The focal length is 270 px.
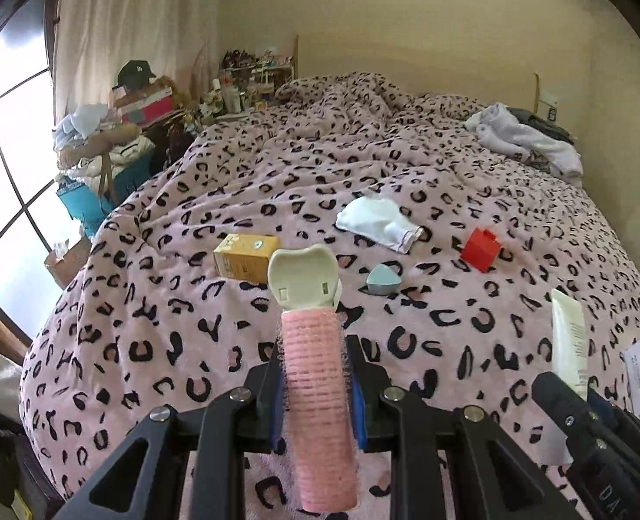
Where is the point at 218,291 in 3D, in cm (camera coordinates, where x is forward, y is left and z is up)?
(33.0, 13.2, -4.0)

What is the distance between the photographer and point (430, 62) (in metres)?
1.193

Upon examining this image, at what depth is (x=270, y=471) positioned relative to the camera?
191mm

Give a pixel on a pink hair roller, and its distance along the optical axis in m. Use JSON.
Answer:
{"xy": [318, 401], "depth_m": 0.084}

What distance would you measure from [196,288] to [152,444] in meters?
0.314

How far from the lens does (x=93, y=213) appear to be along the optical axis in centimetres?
75.1

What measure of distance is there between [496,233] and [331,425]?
0.456 m

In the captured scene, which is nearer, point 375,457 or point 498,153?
point 375,457

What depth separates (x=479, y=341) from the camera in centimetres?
26.5

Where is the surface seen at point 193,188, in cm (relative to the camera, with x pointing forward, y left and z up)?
(53.6, 28.1, 16.2)

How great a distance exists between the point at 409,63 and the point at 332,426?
5.878 feet

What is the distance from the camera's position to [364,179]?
1.789 ft

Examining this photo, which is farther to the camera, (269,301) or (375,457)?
(269,301)

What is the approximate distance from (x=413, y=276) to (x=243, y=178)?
16.62 inches

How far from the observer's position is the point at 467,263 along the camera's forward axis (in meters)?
0.363

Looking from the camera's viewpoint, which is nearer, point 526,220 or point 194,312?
point 194,312

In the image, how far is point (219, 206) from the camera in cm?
47.0

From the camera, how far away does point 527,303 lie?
0.296 m
